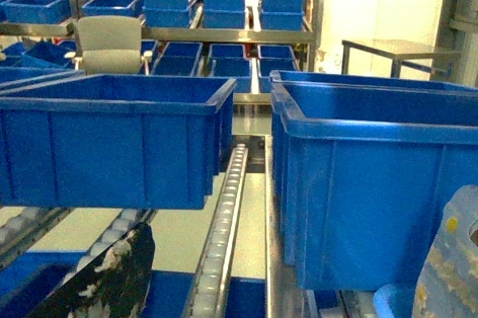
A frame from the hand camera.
Question: The bag at (458, 297) closer than 60cm to the fingertips? (yes/no)
Answer: yes

Question: distance left right from fingers to the conveyor rollers at (215, 266)? Tell me briefly.
Answer: About 9.8cm left, I think.

Question: Estimate the vertical offset, in the end effector's frame, from the end-effector axis to the conveyor rollers at (215, 266). Tell me briefly.
Answer: Moving 31.1cm down aligns it.

Question: The conveyor rollers at (215, 266): how far in front of the fingers, along the direction the hand points? Tell me briefly.
Answer: Something like 27.1cm.

